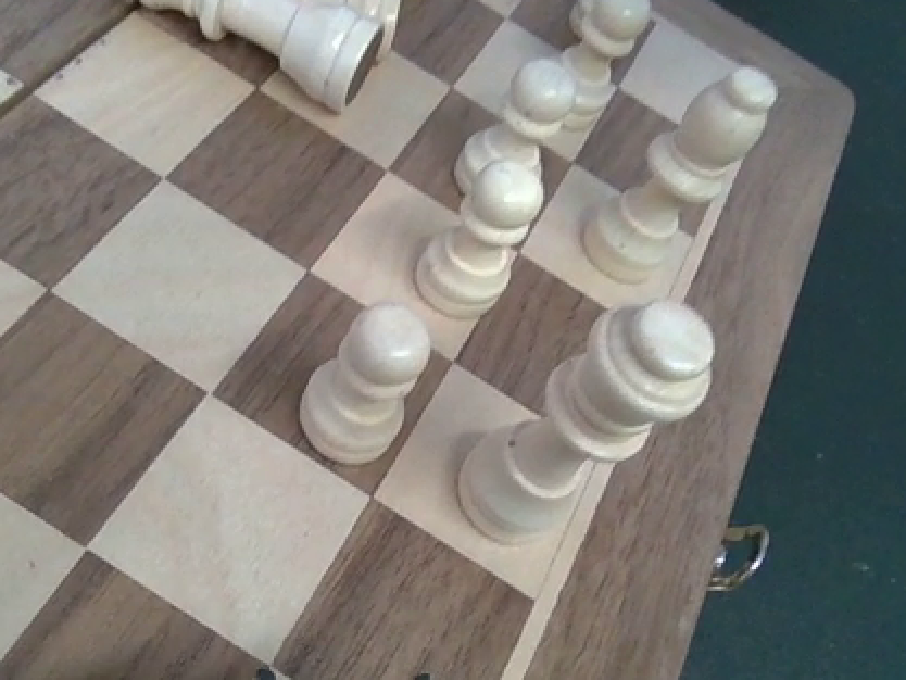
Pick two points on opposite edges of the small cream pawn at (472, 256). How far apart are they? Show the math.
Physical span ≈ 2.8 cm
Edges: (437, 307), (532, 174)
Span in the image = sqrt((532 - 437)^2 + (307 - 174)^2) = 163 px
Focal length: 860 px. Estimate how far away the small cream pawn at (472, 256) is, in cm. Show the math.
Distance = focal length * physical span / span in the image = 860 * 2.8 / 163 = 14.8 cm
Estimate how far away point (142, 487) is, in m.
0.122
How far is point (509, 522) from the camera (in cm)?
13.0
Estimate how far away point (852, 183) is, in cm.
24.1
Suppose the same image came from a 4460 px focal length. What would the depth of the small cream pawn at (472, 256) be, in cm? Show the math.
Distance = focal length * physical span / span in the image = 4460 * 2.8 / 163 = 76.6 cm
